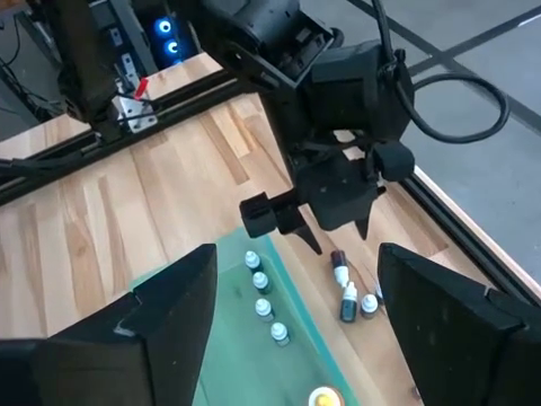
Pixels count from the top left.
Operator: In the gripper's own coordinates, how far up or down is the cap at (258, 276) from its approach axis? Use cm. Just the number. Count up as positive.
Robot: -19.1
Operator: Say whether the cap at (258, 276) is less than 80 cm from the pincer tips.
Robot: Yes.
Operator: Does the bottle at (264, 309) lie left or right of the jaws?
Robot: left
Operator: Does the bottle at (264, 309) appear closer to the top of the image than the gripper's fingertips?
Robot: No.
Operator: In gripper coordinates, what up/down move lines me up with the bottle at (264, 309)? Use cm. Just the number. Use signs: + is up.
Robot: -21.4
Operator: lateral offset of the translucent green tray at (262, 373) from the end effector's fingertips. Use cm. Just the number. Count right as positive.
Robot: -2.1
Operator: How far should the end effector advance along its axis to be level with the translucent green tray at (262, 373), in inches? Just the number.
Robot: 9.1
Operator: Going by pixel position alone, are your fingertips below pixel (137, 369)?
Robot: No.
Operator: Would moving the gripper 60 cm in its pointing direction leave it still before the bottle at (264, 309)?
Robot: No.
